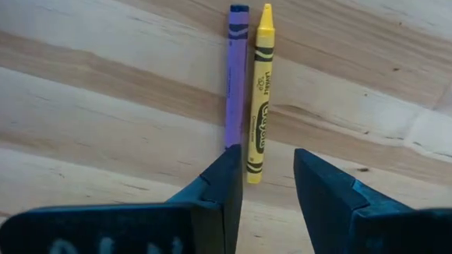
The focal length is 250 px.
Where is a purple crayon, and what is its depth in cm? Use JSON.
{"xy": [238, 13], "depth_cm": 11.0}
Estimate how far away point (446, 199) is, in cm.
17.3
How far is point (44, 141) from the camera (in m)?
0.13
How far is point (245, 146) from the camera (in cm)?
14.0
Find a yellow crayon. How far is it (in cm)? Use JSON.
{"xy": [264, 44], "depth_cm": 11.4}
